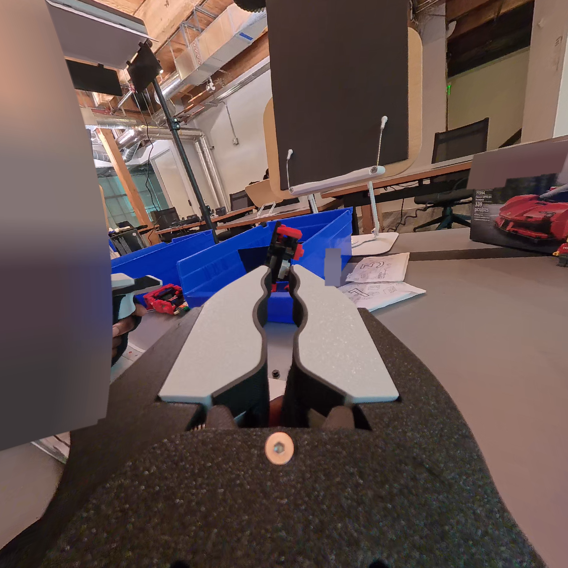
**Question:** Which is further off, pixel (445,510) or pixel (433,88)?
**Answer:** Pixel (433,88).

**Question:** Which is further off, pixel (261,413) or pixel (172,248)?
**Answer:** Pixel (172,248).

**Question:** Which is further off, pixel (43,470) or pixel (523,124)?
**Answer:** Pixel (523,124).

